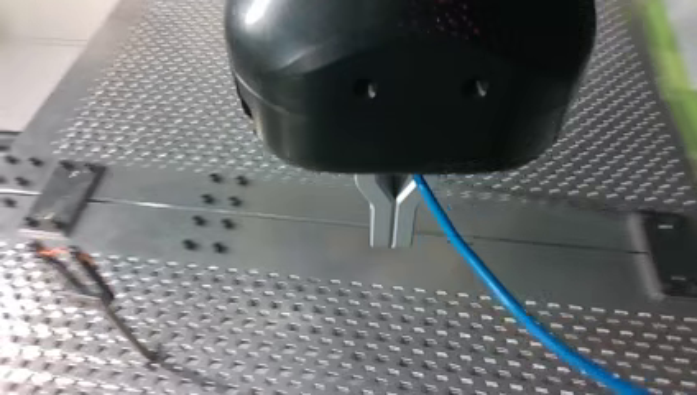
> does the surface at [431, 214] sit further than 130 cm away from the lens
no
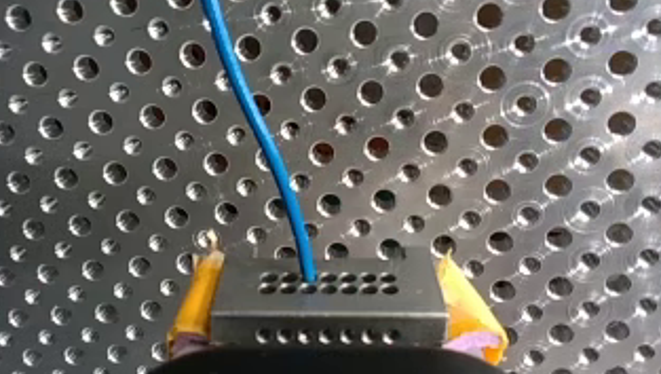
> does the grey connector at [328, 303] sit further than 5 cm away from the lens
yes
